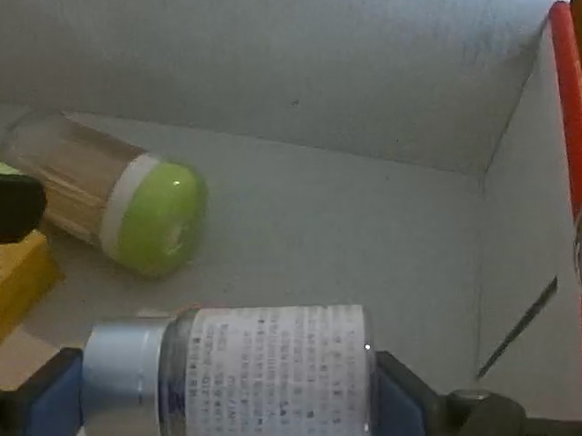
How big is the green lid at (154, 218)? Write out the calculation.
Real size ≈ 4.2 cm
Opposite edges: (138, 271), (171, 163)
Size in pixels = sqrt((171 - 138)^2 + (271 - 163)^2) = 113 px
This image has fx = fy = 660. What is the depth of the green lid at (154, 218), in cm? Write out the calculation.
Depth = focal length * real size / size in pixels = 660 * 4.2 / 113 = 24.5 cm
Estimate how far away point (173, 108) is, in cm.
29.7
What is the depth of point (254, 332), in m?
0.131
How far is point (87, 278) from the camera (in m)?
0.261
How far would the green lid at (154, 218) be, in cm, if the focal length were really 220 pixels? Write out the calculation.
Depth = focal length * real size / size in pixels = 220 * 4.2 / 113 = 8.2 cm
